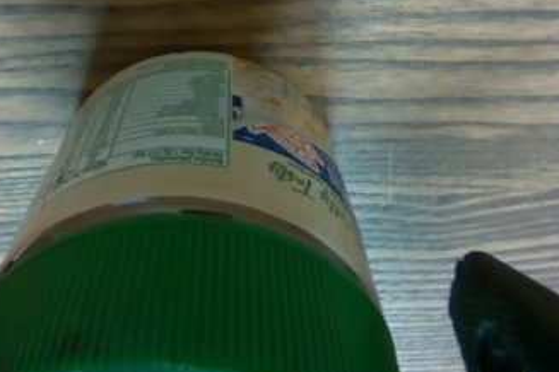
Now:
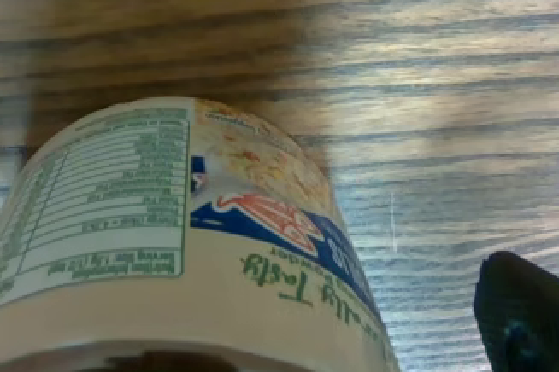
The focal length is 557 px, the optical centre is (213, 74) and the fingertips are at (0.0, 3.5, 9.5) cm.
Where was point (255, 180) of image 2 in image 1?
[278, 117]
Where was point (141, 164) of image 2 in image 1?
[194, 96]
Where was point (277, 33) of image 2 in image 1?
[307, 11]
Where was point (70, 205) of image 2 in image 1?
[143, 118]
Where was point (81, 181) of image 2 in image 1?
[149, 103]
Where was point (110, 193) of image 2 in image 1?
[173, 112]
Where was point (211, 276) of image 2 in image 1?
[247, 170]
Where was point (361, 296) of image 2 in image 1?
[346, 206]
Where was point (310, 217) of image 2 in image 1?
[315, 149]
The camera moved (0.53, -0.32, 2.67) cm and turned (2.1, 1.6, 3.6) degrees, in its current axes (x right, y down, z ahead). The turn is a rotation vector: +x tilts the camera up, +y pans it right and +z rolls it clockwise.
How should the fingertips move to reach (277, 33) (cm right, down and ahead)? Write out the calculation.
Same point in image 1: (307, 11)
Lens distortion: small
Corrected for the turn = (307, 11) rotated by (-2.1, -1.6, -3.6) degrees = (287, 27)
Disparity in x = 287 - 277 = 10 px
Pixels from centre = 287 - 213 = 74 px
Depth = (focal length * move right - pixels from centre * move ahead) / disparity = (557 * 0.53 - 74 * 2.67) / 10 = (295.21 - 197.58) / 10 = 97.63 / 10 = 9.8 cm
Right of the camera = (x - centre x) * depth / focal length = (277 - 213) * 9.8 / 557 = 1.1 cm
Down from the camera = (y - centre y) * depth / focal length = (33 - 74) * 9.8 / 557 = -0.7 cm
Offset = (right, down, depth) - fingertips = (1.1, -0.7, 9.8) - (0.0, 3.5, 9.5) = (1.1, -4.2, 0.3) cm
Between the fingers? no
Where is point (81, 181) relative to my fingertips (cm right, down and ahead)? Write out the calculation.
Same point in image 1: (149, 103)
Lens distortion: small
Corrected for the turn = (149, 103) rotated by (-2.1, -1.6, -3.6) degrees = (136, 128)
Disparity in x = 136 - 81 = 55 px
Pixels from centre = 136 - 213 = -77 px
Depth = (focal length * move right - pixels from centre * move ahead) / disparity = (557 * 0.53 - (-77) * 2.67) / 55 = (295.21 - (-205.59)) / 55 = 500.8 / 55 = 9.1 cm
Right of the camera = (x - centre x) * depth / focal length = (81 - 213) * 9.1 / 557 = -2.2 cm
Down from the camera = (y - centre y) * depth / focal length = (181 - 74) * 9.1 / 557 = 1.7 cm
Offset = (right, down, depth) - fingertips = (-2.2, 1.7, 9.1) - (0.0, 3.5, 9.5) = (-2.2, -1.8, -0.4) cm
Between the fingers? maybe
